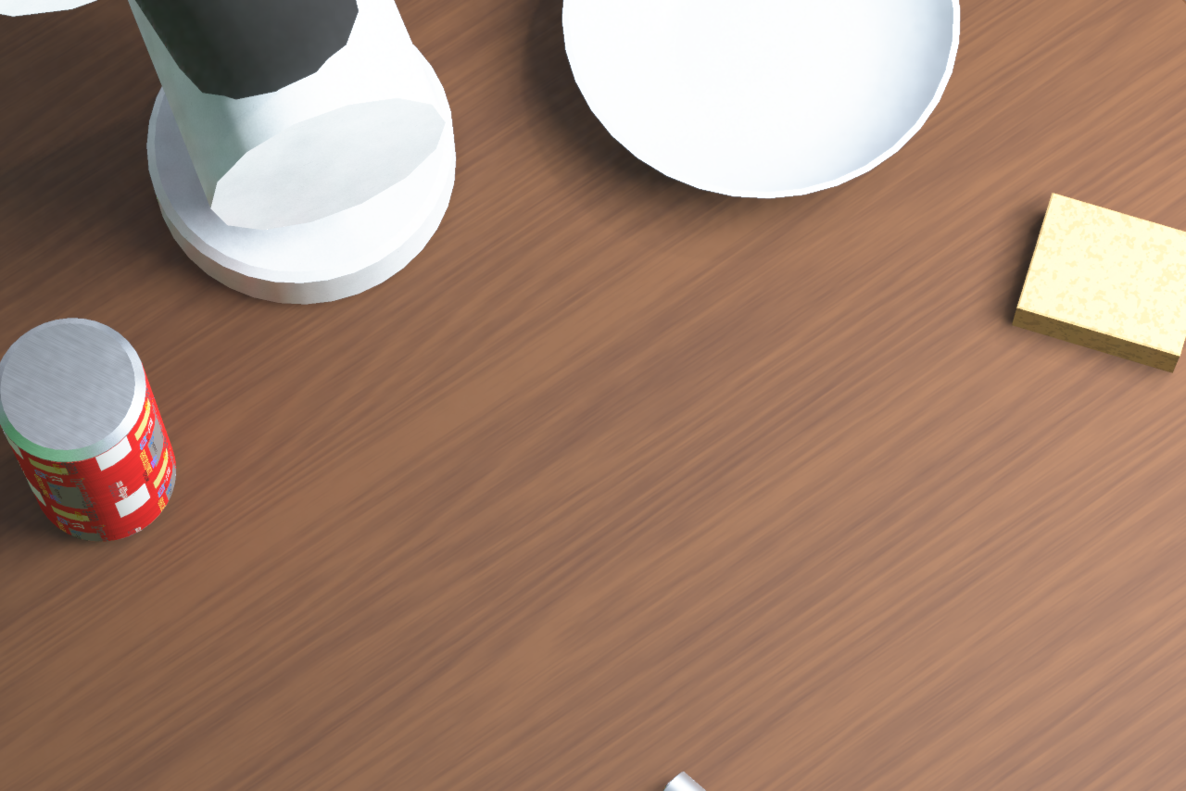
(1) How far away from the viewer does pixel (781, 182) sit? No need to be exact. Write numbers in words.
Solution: Six feet.
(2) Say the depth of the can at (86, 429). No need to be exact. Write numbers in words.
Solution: Five feet.
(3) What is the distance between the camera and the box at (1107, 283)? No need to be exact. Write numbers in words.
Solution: Five feet.
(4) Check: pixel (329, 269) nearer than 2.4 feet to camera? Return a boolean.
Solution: False
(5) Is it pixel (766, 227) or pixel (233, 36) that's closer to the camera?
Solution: Pixel (233, 36).
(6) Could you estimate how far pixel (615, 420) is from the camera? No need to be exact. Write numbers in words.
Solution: Five feet.
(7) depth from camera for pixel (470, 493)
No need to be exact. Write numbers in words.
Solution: Five feet.
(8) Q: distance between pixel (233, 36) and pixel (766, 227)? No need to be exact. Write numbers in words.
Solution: One foot.
